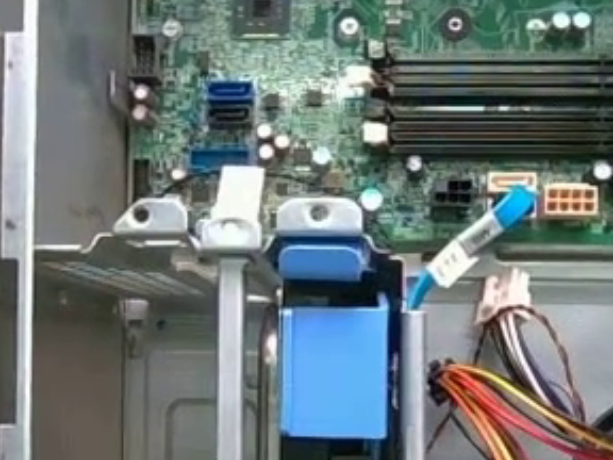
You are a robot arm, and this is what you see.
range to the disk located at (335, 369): 16.9 centimeters
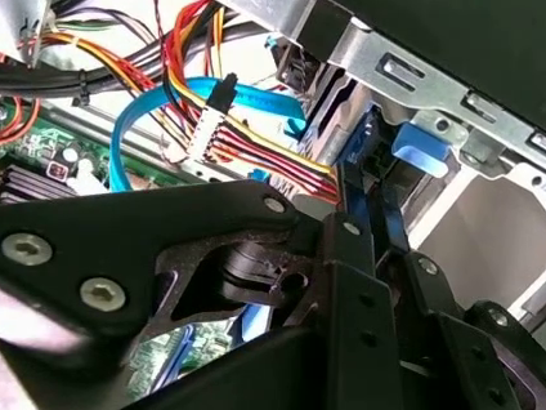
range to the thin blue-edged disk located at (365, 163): 15.8 centimeters
